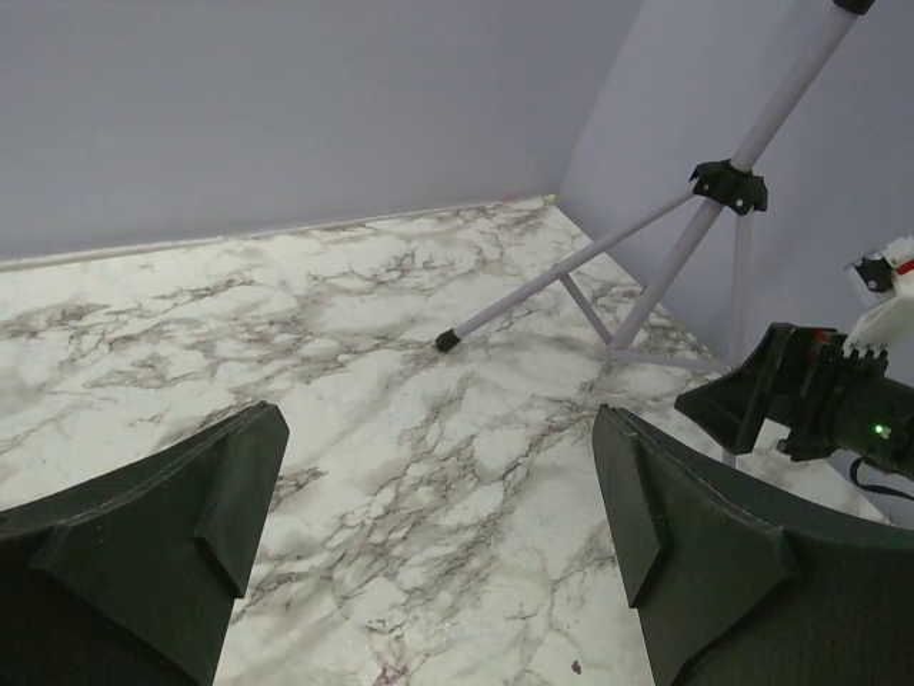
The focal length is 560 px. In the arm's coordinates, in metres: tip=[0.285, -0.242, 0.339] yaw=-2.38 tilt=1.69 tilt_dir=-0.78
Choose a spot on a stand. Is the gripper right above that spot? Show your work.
Stand: pixel (729, 185)
Where the gripper would land: below the image
Gap right in the image ≈ 0.262 m
Gap up in the image ≈ 0.355 m
Image right, in the arm's axes = (cos(yaw), sin(yaw)) = (cos(-2.38), sin(-2.38)) = (-0.724, -0.690)
Image up, in the arm's axes = (-sin(yaw), cos(yaw)) = (0.690, -0.724)
Move = gap right · image right + gap up · image up = 0.262 · (-0.724, -0.690) + 0.355 · (0.690, -0.724) = (0.055, -0.438) m
Target = tip + move = (0.285, -0.242) + (0.055, -0.438) = (0.340, -0.680) m
Distance to move = √(0.055² + (-0.438)²) = 0.441 m
Lined up (within 0.02 m)? 0.441 ≥ 0.02, so no
